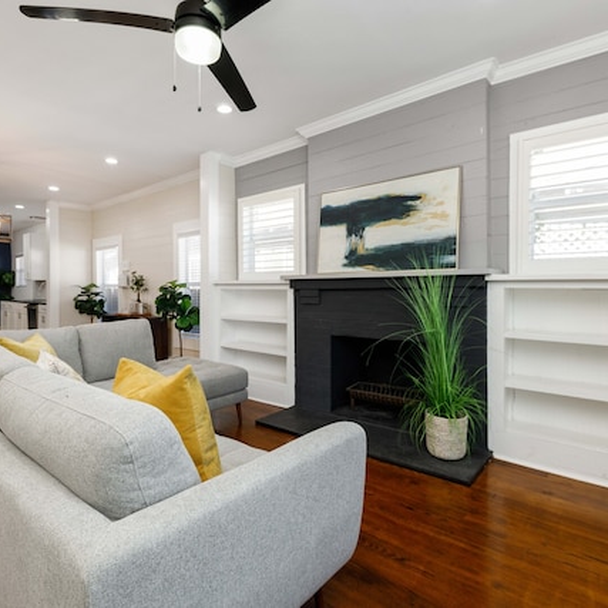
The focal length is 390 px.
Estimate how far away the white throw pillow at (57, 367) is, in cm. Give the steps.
Edges: (35, 362), (84, 379)
Physical size ~ 27.2 cm
Apparent size = sqrt((84 - 35)**2 + (379 - 362)**2) = 52 px
Distance = focal length * physical size / apparent size = 390 * 27.2 / 52 = 204.0 cm
